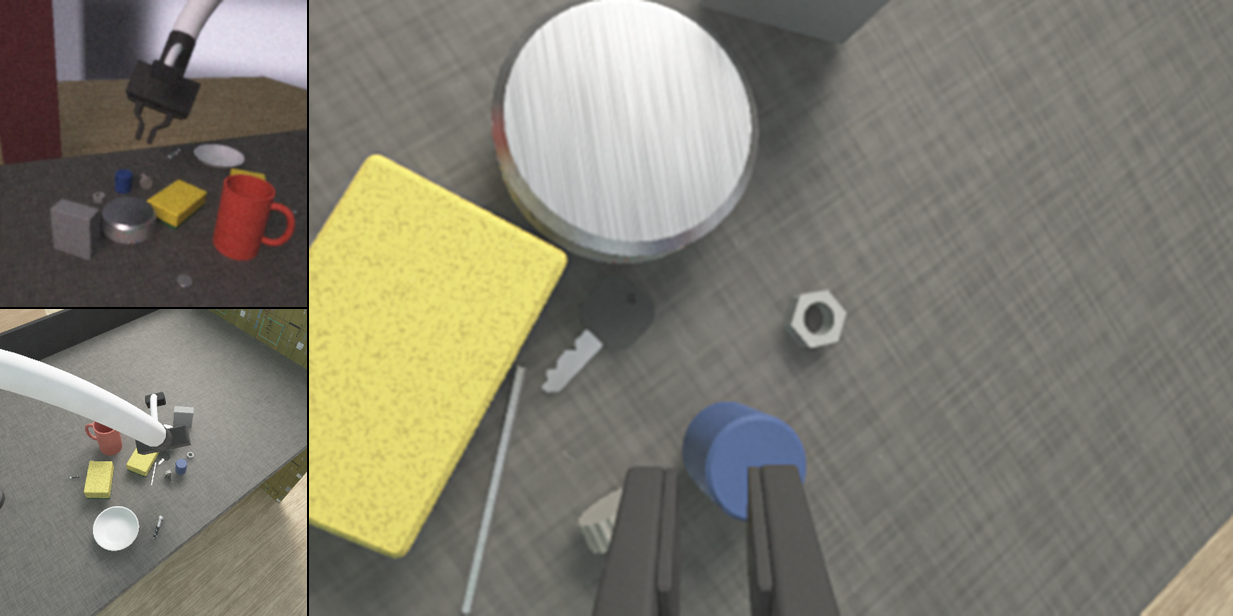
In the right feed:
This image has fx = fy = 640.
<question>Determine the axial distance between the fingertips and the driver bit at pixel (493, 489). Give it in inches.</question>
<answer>2.9 inches ahead.</answer>
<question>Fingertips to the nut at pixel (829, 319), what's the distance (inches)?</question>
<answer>Around 5.3 inches to the nut at pixel (829, 319).</answer>
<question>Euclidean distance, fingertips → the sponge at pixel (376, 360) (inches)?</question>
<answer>About 4.5 inches straight-line.</answer>
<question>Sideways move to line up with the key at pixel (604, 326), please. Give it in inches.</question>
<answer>Roughly 1.4 inches left for the key at pixel (604, 326).</answer>
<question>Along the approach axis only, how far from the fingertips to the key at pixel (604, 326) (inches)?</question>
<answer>Estimated 4.2 inches.</answer>
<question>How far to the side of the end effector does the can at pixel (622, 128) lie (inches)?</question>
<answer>About 1.0 inches left.</answer>
